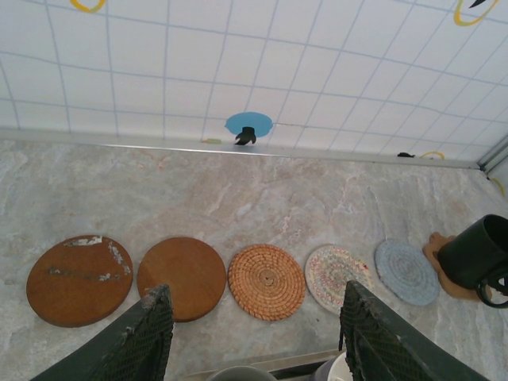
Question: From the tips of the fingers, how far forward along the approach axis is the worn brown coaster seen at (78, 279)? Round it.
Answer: 20 centimetres

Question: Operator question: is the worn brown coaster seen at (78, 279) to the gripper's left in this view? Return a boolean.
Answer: true

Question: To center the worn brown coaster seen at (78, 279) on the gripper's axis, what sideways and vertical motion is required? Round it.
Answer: 20 centimetres to the left, then 18 centimetres down

